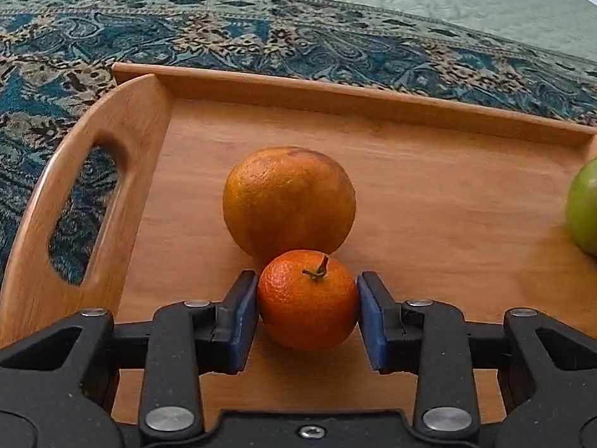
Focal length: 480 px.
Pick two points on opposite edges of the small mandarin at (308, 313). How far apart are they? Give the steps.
Actual size ≈ 3.1 cm
Endpoints: (308, 249), (308, 351)
Size in the image = 351 − 249 = 102 px
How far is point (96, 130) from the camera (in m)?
0.20
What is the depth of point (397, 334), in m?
0.10
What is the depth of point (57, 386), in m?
0.06
